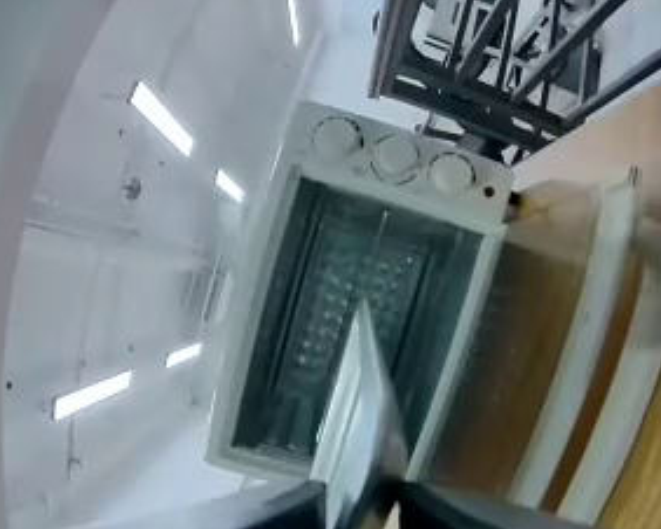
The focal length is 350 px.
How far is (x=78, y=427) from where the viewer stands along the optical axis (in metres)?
3.056

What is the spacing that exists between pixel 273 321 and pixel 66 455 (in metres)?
3.953

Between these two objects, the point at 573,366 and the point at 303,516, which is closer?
the point at 303,516

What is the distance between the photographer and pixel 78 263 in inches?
121.66

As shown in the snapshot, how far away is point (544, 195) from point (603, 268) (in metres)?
0.200

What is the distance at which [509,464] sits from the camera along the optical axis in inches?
9.11

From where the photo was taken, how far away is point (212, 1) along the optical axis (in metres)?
3.609

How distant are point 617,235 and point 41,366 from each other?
12.796 feet

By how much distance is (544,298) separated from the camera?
0.893ft

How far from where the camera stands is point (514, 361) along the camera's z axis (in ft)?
0.937

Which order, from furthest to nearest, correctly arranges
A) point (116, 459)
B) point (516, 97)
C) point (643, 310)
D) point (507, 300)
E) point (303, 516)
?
point (116, 459) > point (516, 97) > point (507, 300) > point (643, 310) > point (303, 516)

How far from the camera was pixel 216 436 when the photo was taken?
36.0 cm

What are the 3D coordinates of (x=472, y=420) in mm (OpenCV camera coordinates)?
(144, 158, 319)

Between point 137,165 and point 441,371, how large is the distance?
13.693 ft

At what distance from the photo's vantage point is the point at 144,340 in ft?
14.620

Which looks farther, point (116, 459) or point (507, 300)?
point (116, 459)

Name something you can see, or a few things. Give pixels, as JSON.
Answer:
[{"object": "tray", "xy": [364, 413]}]

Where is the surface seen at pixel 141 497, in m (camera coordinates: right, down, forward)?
(-2.139, 2.471, 3.164)
